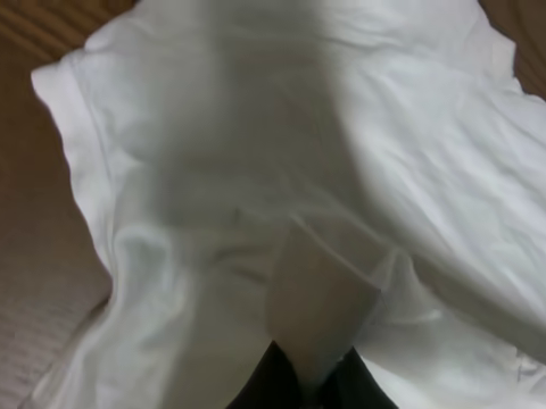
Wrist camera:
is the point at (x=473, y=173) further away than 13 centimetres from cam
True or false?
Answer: True.
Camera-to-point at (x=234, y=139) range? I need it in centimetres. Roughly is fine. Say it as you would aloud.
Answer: Twenty-two centimetres.
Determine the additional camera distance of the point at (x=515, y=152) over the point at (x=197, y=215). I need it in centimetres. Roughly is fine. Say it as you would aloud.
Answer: Seven centimetres.
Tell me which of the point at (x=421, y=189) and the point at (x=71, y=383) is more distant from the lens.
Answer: The point at (x=421, y=189).
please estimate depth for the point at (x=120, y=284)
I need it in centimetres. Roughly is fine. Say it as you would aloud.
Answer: Twenty centimetres.
